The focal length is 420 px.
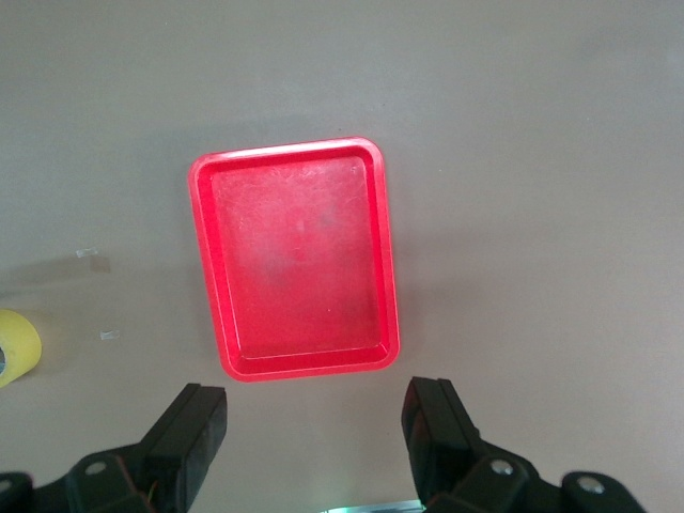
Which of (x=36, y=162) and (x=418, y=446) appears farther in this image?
(x=36, y=162)

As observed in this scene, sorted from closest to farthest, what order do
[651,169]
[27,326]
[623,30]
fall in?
[623,30], [651,169], [27,326]

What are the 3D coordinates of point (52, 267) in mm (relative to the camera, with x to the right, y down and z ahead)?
(-435, 14, 611)

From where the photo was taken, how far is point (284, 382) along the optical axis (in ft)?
2.116

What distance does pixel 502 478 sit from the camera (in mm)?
142

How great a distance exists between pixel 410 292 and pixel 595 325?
0.286m

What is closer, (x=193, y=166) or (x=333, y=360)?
(x=193, y=166)

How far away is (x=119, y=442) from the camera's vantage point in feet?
2.202

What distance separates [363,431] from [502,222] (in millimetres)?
388

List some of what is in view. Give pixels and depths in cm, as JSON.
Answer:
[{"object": "table", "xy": [322, 429], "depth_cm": 66.1}]

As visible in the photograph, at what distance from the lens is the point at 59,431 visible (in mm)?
667

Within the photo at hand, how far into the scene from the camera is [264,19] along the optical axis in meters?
0.538

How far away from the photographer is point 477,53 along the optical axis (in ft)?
1.783

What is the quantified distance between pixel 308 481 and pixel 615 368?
1.709 feet

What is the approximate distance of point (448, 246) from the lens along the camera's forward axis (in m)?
0.597

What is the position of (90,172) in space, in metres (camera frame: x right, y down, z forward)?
(-0.361, -0.121, 0.581)

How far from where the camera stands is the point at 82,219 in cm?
59.5

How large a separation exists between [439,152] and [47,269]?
59.9cm
